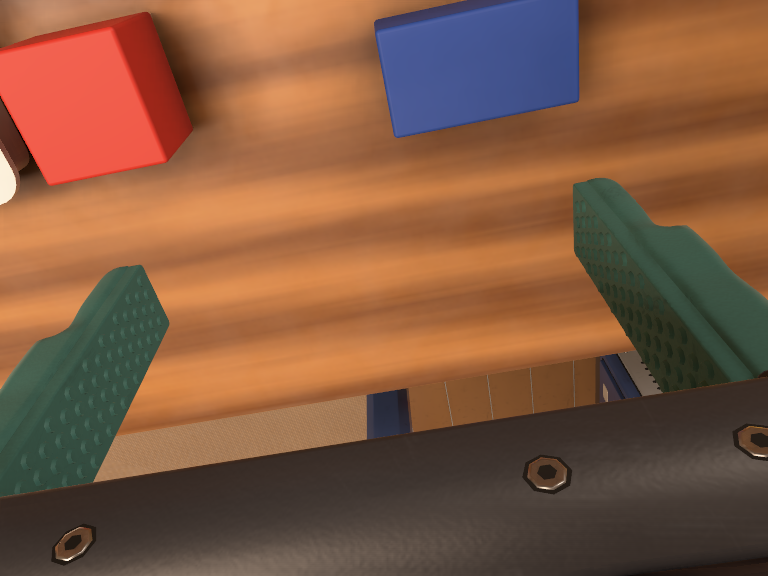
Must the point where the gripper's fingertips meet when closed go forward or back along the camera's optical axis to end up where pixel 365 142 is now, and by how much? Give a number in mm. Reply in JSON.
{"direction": "forward", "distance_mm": 166}

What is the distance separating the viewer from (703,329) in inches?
3.56

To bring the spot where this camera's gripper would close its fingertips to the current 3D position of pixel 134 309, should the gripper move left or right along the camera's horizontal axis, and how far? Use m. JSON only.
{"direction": "left", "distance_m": 0.055}

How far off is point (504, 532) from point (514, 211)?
1.001 feet

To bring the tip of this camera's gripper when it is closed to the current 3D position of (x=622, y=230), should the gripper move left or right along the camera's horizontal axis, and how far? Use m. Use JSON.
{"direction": "right", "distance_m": 0.056}

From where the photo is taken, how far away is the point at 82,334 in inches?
4.96

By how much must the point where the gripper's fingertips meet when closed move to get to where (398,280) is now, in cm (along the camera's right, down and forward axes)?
(1.6, 0.3, 21.5)

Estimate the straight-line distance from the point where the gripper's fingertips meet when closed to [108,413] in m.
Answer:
0.069

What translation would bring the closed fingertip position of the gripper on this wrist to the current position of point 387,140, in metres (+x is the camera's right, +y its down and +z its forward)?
(0.008, -0.073, 0.166)

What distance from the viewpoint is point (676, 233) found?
0.372ft

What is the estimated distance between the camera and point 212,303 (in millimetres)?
372

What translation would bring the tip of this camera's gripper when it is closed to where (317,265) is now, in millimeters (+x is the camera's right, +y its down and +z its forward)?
(-35, -6, 207)

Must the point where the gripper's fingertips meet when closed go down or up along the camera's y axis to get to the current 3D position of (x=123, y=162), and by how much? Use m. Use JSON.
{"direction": "up", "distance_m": 0.050}

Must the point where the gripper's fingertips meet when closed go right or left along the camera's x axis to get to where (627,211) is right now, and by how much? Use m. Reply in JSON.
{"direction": "right", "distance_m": 0.059}

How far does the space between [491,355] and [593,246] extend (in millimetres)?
275

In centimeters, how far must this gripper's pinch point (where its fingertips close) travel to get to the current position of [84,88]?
17.6

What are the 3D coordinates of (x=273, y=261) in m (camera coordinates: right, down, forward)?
(-0.068, -0.016, 0.357)

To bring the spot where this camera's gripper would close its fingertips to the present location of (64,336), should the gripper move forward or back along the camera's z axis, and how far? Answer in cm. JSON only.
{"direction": "back", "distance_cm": 2.8}

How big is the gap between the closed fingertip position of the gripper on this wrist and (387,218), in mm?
194

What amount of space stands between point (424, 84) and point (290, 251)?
13.4 cm
